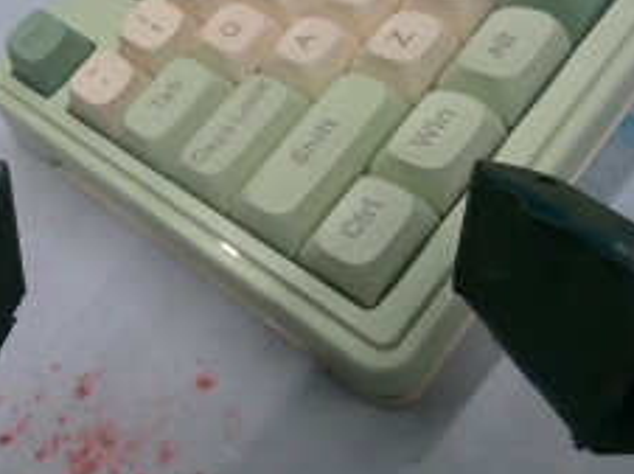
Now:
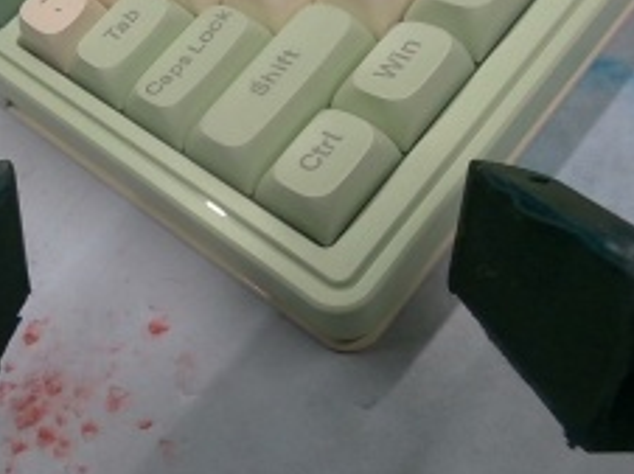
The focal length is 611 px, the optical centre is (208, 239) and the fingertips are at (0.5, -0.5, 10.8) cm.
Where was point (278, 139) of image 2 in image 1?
[319, 205]
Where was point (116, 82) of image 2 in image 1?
[162, 150]
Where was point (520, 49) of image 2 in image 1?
[552, 111]
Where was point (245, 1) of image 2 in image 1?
[283, 71]
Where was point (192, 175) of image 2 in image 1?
[235, 237]
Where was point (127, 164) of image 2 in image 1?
[170, 224]
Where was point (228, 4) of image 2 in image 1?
[267, 73]
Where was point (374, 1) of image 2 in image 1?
[407, 70]
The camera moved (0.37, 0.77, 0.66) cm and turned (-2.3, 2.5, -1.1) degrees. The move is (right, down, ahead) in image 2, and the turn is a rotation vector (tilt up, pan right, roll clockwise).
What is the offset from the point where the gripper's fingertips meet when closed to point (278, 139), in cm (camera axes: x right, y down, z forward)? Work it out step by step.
In image 1: (319, 205)
Lens distortion: small
With the camera's turn undone = (319, 205) rotated by (2.3, -2.5, 1.1) degrees = (293, 183)
Disparity in y = 183 − 139 = 44 px
Pixels from centre = 183 − 239 = -56 px
Depth = (focal length × move down − pixels from centre × move ahead) ÷ disparity = (611 × 0.77 − (-56) × 0.66) ÷ 44 = (470.47 − (-36.96)) ÷ 44 = 507.43 ÷ 44 = 11.5 cm
Right of the camera = (x − centre x) × depth ÷ focal length = (278 − 208) × 11.5 ÷ 611 = 1.3 cm
Down from the camera = (y − centre y) × depth ÷ focal length = (139 − 239) × 11.5 ÷ 611 = -1.9 cm
Offset = (right, down, depth) − fingertips = (1.3, -1.9, 11.5) − (0.5, -0.5, 10.8) = (0.8, -1.4, 0.7) cm
Between the fingers? maybe
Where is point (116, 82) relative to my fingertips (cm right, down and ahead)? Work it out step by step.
In image 1: (162, 150)
Lens distortion: small
With the camera's turn undone = (162, 150) rotated by (2.3, -2.5, 1.1) degrees = (137, 123)
Disparity in y = 123 − 82 = 41 px
Pixels from centre = 123 − 239 = -116 px
Depth = (focal length × move down − pixels from centre × move ahead) ÷ disparity = (611 × 0.77 − (-116) × 0.66) ÷ 41 = (470.47 − (-76.56)) ÷ 41 = 547.03 ÷ 41 = 13.3 cm
Right of the camera = (x − centre x) × depth ÷ focal length = (116 − 208) × 13.3 ÷ 611 = -2.0 cm
Down from the camera = (y − centre y) × depth ÷ focal length = (82 − 239) × 13.3 ÷ 611 = -3.4 cm
Offset = (right, down, depth) − fingertips = (-2.0, -3.4, 13.3) − (0.5, -0.5, 10.8) = (-2.5, -2.9, 2.5) cm
Between the fingers? no
